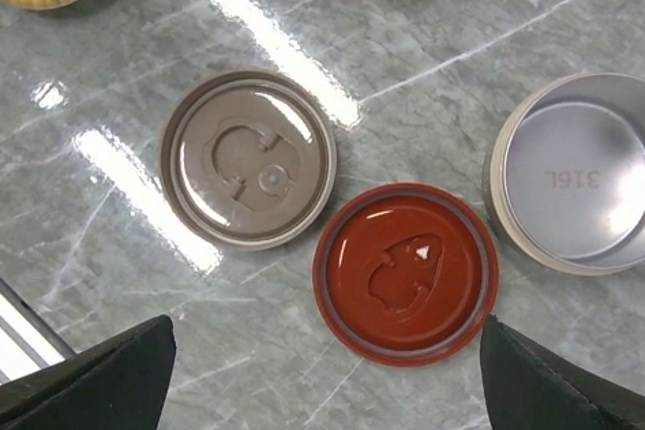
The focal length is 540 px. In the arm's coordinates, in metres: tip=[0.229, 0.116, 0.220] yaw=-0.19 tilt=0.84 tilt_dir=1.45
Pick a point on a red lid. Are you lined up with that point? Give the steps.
Red lid: pixel (404, 272)
Going straight down, the gripper lands at: (360, 281)
Offset right in the picture ≈ 0.028 m
Offset up in the picture ≈ 0.006 m
Picture right, in the arm's axes = (cos(yaw), sin(yaw)) = (cos(-0.19), sin(-0.19)) = (0.982, -0.189)
Picture up, in the arm's axes = (-sin(yaw), cos(yaw)) = (0.189, 0.982)
Move = offset right × picture right + offset up × picture up = 0.028 × (0.982, -0.189) + 0.006 × (0.189, 0.982) = (0.029, 0.001) m
Goal = tip + move = (0.229, 0.116) + (0.029, 0.001) = (0.258, 0.117) m
Length of the move = √(0.029² + 0.001²) = 0.029 m
Lined up (within 0.02 m)? 0.029 ≥ 0.02, so no
